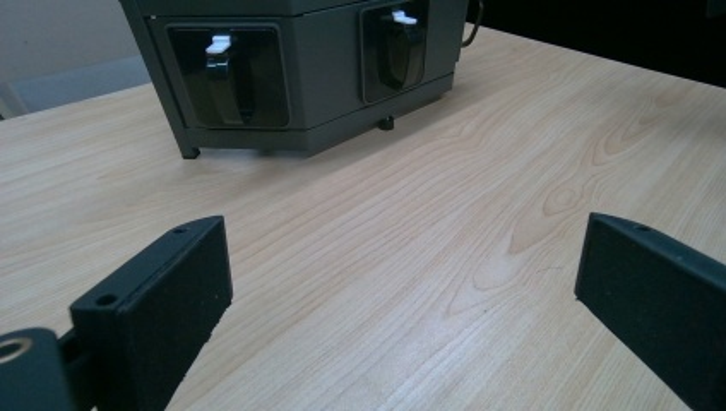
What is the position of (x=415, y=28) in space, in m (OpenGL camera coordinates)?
(0.048, 0.166, -0.345)

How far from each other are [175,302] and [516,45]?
78.0 centimetres

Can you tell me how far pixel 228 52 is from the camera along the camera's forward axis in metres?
0.288

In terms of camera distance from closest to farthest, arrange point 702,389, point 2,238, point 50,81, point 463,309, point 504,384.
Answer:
point 702,389 < point 504,384 < point 463,309 < point 2,238 < point 50,81

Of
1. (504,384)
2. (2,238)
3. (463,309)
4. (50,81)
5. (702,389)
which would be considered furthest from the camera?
(50,81)

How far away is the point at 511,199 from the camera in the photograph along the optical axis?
0.340 m

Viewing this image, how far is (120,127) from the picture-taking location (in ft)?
1.437

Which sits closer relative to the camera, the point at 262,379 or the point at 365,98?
the point at 262,379

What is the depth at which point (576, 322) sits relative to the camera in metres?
0.240

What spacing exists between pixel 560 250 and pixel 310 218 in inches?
7.97

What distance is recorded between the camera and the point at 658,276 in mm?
72

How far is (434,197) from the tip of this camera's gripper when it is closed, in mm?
234

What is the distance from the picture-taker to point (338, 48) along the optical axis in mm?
336

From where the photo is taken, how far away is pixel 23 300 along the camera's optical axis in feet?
0.820

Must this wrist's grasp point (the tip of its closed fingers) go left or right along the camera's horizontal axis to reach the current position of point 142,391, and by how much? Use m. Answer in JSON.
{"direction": "left", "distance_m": 0.046}

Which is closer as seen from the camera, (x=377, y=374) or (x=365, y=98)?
(x=377, y=374)

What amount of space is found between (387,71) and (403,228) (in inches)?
6.87

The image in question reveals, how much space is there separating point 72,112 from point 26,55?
101.4cm

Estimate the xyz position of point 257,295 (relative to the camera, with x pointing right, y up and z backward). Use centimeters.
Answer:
(-7.3, -6.1, -25.5)

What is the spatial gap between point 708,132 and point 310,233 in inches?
19.10

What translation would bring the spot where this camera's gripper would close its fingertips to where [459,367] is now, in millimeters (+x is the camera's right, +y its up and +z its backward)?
(47, -87, -103)

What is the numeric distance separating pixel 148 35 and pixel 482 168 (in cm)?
32.1

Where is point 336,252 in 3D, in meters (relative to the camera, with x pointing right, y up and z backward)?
(-0.021, -0.036, -0.287)

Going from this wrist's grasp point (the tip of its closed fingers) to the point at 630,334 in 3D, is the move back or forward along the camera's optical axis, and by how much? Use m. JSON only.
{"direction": "back", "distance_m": 0.033}

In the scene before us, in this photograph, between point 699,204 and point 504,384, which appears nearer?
point 504,384

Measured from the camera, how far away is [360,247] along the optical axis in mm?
291

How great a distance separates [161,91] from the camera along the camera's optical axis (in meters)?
0.337
